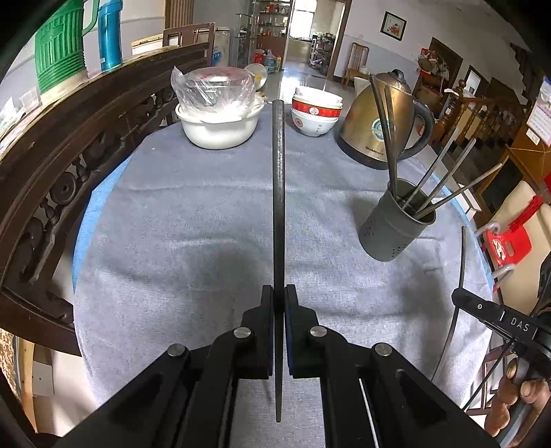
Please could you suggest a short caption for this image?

Gripper above a table with kettle and bowls

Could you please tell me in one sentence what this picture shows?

It shows a black gripper over a table with a grey cloth, where a kettle, some bowls and a cup of sticks are set out in a cluttered room.

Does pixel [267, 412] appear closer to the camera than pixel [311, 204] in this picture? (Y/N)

Y

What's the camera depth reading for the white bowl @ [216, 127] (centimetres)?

approx. 33.1 cm

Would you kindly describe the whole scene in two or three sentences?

A table covered in a grey cloth holds white bowls, a golden kettle and a dark grey cup with several sticks in it. A black gripper reaches in from the bottom, and a hand is visible at the right edge near another black device. A dark carved wooden rail runs along the left, and a room with furniture and shelves stretches out behind the table.

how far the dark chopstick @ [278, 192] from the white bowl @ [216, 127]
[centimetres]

approx. 30.6 cm

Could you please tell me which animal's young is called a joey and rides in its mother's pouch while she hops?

That is the kangaroo.

